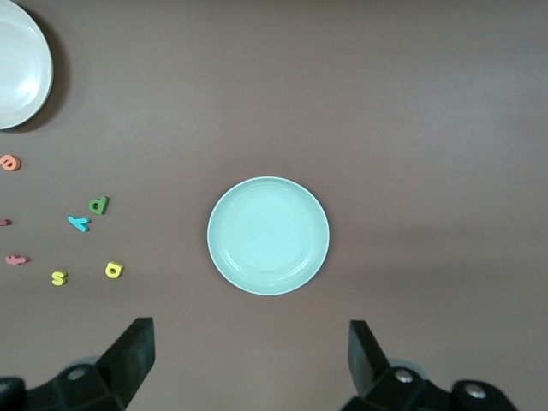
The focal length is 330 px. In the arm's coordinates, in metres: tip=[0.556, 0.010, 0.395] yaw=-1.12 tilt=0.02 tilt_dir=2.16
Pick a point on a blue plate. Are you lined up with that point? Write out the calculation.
Blue plate: at (269, 227)
Where the gripper would land: (271, 214)
Offset right in the picture ≈ -0.004 m
Offset up in the picture ≈ -0.022 m
Picture right, in the arm's axes = (cos(yaw), sin(yaw)) = (cos(-1.12), sin(-1.12)) = (0.436, -0.900)
Picture up, in the arm's axes = (-sin(yaw), cos(yaw)) = (0.900, 0.436)
Move = offset right × picture right + offset up × picture up = -0.004 × (0.436, -0.900) + (-0.022) × (0.900, 0.436) = (-0.022, -0.006) m
Goal = tip + move = (0.556, 0.010) + (-0.022, -0.006) = (0.534, 0.004) m
Distance to move = √((-0.022)² + (-0.006)²) = 0.023 m
Lined up (within 0.02 m)? 0.023 ≥ 0.02, so no
